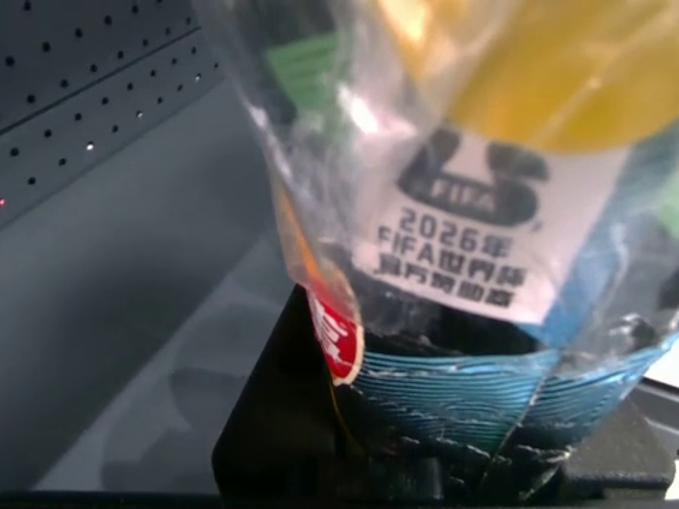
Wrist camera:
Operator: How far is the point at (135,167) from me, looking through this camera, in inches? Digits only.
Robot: 14.7
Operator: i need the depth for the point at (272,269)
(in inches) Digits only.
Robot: 12.4
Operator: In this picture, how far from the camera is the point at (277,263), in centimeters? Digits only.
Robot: 31.8
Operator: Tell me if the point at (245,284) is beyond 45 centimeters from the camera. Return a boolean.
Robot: false
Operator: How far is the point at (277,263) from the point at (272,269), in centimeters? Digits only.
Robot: 0.6
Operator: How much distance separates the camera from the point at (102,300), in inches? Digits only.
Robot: 11.3
